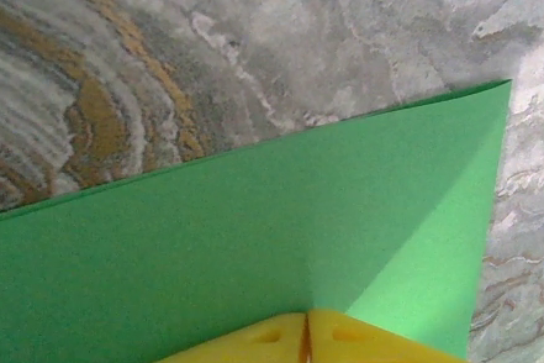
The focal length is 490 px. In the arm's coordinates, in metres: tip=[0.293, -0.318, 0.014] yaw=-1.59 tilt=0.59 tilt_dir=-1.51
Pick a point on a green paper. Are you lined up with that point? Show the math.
Green paper: pixel (358, 215)
Spot straight below the gripper: (301, 336)
Offset right in the image ≈ 0.012 m
Offset up in the image ≈ 0.024 m
Image right, in the arm's axes = (cos(yaw), sin(yaw)) = (cos(-1.59), sin(-1.59)) = (-0.019, -1.000)
Image up, in the arm's axes = (-sin(yaw), cos(yaw)) = (1.000, -0.019)
Move = offset right × image right + offset up × image up = 0.012 × (-0.019, -1.000) + 0.024 × (1.000, -0.019) = (0.024, -0.012) m
Goal = tip + move = (0.293, -0.318) + (0.024, -0.012) = (0.317, -0.330) m
Distance to move = √(0.024² + (-0.012)²) = 0.027 m
Lined up (within 0.02 m)? 0.027 ≥ 0.02, so no
